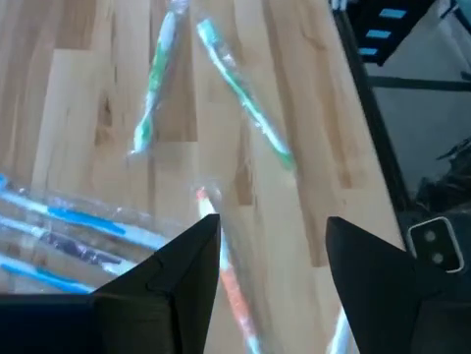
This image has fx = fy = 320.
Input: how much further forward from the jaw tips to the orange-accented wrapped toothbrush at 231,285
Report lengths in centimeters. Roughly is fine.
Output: Roughly 11 centimeters
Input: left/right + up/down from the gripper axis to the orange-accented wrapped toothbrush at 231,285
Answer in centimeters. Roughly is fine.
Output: 2 centimeters to the left and 11 centimeters down
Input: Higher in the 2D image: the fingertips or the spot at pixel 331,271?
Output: The fingertips
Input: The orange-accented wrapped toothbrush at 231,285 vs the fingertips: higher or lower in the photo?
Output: Lower
